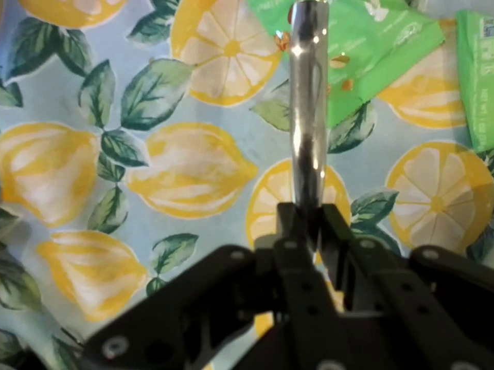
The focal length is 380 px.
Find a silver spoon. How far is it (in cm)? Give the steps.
Position in the image: (308, 105)
Edges: (290, 104), (327, 105)
Span in pixels = √((327 - 290)² + (105 - 104)²) = 37 px
Real span ≈ 1.6 cm
Distance = focal length × real span / span in pixels = 380 × 1.6 / 37 = 16.4 cm
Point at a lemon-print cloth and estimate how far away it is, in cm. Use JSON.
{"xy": [189, 169], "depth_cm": 25.8}
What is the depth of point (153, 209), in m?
0.27
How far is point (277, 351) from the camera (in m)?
0.09
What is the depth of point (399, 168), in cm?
25.3
